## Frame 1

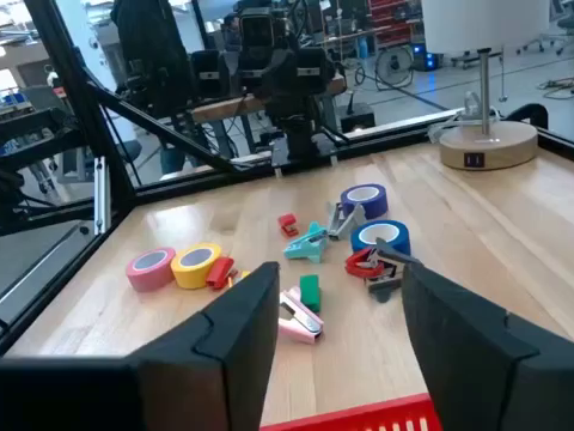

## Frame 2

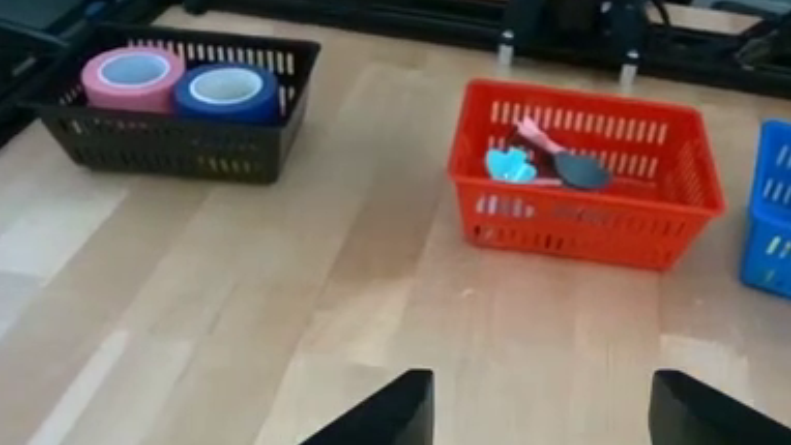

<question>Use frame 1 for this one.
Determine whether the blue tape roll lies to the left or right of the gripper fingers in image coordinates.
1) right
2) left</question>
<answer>1) right</answer>
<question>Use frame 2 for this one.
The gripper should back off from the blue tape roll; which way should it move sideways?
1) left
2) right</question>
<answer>2) right</answer>
